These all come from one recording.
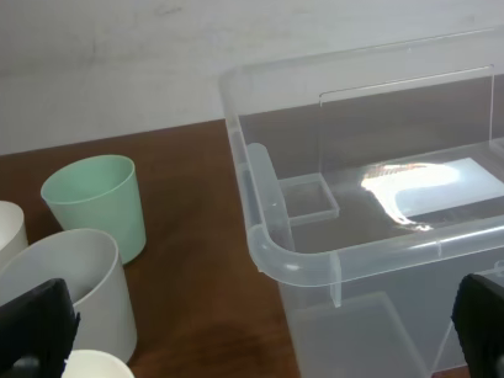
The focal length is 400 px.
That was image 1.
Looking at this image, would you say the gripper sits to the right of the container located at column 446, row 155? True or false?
false
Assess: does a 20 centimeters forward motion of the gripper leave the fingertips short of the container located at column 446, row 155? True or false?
true
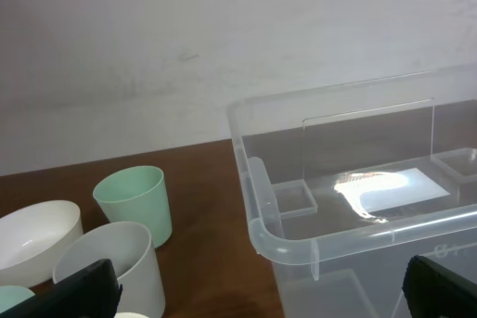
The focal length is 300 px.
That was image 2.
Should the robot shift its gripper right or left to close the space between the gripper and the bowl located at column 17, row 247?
left
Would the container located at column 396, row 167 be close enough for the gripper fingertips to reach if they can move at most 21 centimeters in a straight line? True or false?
false
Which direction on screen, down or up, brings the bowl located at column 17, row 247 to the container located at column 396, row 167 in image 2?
up
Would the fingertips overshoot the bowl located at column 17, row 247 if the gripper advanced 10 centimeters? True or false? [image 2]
false
